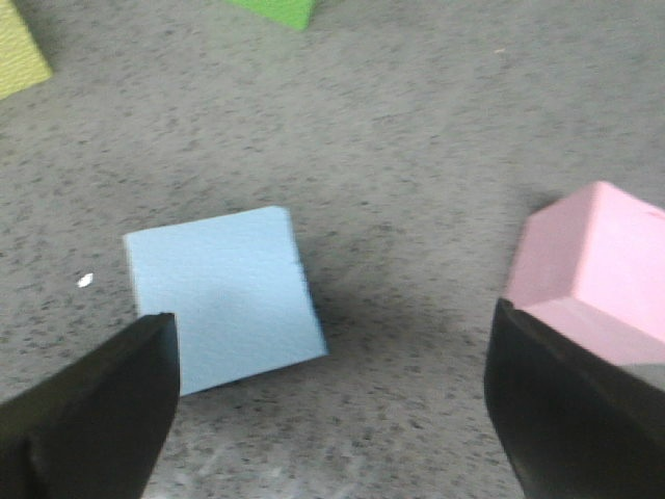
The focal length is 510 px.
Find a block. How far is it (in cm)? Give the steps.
Location: (230, 274)
Endpoints: (201, 221), (245, 376)
Apparent span = √((245 - 201)² + (376 - 221)²) = 161 px
True span ≈ 5.8 cm
Distance from the camera = focal length × true span / apparent span = 510 × 5.8 / 161 = 18.4 cm
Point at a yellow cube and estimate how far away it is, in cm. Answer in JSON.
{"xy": [24, 68], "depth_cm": 24.0}
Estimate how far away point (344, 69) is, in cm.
29.5
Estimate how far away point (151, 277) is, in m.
0.180
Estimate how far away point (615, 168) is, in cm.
31.3
